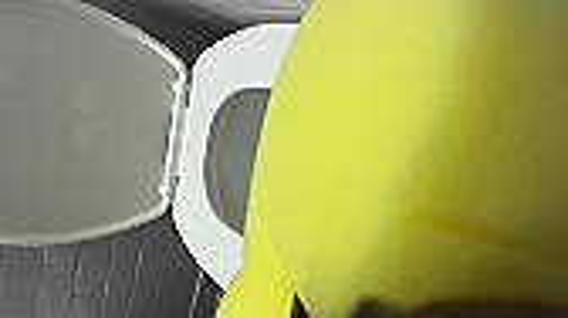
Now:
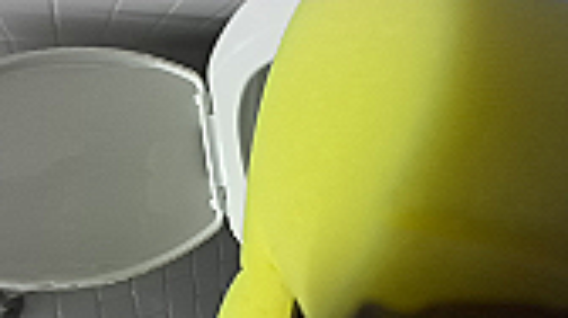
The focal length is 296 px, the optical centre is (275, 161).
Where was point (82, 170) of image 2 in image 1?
[34, 124]
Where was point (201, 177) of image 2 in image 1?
[157, 162]
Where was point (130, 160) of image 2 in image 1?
[89, 127]
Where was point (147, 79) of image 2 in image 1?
[130, 51]
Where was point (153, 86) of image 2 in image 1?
[135, 60]
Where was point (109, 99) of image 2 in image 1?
[85, 59]
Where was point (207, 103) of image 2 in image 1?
[184, 94]
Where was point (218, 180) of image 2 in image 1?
[174, 170]
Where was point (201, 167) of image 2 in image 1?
[160, 152]
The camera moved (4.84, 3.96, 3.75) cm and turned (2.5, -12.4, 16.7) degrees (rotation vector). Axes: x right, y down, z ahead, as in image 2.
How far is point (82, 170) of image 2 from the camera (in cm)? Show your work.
In image 1: (34, 124)
Lens distortion: small
Without the rotation = (34, 124) rotated by (-2.5, 12.4, -16.7) degrees = (126, 194)
Parallax in x = 126 - 82 = 44 px
Pixels from centre = 126 - 275 = -149 px
Depth = (focal length × move right - pixels from centre × move ahead) / parallax = (296 × 4.84 - (-149) × 3.75) / 44 = (1432.64 - (-558.75)) / 44 = 1991.39 / 44 = 45.3 cm
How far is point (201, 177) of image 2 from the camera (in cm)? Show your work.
In image 1: (157, 162)
Lens distortion: small
Without the rotation = (157, 162) rotated by (-2.5, 12.4, -16.7) degrees = (232, 197)
Parallax in x = 232 - 201 = 31 px
Pixels from centre = 232 - 275 = -43 px
Depth = (focal length × move right - pixels from centre × move ahead) / parallax = (296 × 4.84 - (-43) × 3.75) / 31 = (1432.64 - (-161.25)) / 31 = 1593.89 / 31 = 51.4 cm
